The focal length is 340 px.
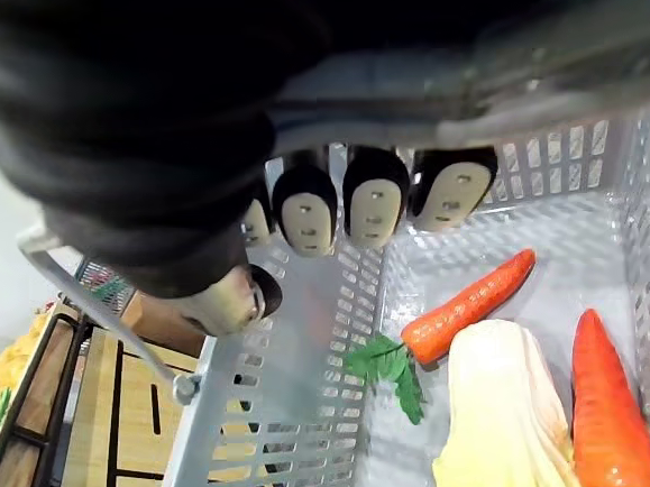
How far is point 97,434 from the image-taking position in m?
0.555

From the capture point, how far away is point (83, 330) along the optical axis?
0.848m

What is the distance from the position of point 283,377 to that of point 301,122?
6.90 inches

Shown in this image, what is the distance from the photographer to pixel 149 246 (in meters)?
0.062

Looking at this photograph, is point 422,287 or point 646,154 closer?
point 646,154

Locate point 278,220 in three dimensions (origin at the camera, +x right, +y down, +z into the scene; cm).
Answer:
(-1.3, -0.7, 9.6)

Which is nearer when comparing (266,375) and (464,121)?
(464,121)

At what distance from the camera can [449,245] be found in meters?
0.318

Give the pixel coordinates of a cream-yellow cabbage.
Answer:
(509, 426)

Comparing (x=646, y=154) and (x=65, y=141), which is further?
(x=646, y=154)

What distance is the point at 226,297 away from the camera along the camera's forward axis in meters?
0.087

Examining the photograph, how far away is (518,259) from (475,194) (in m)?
0.217

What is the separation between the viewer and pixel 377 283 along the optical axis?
321 millimetres

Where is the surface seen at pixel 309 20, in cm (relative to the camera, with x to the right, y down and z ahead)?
(-0.2, -3.4, 5.3)

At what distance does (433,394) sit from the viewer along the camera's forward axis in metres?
0.266

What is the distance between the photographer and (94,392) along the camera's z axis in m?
0.655

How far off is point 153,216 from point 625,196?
306 millimetres

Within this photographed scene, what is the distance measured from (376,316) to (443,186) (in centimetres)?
23.8
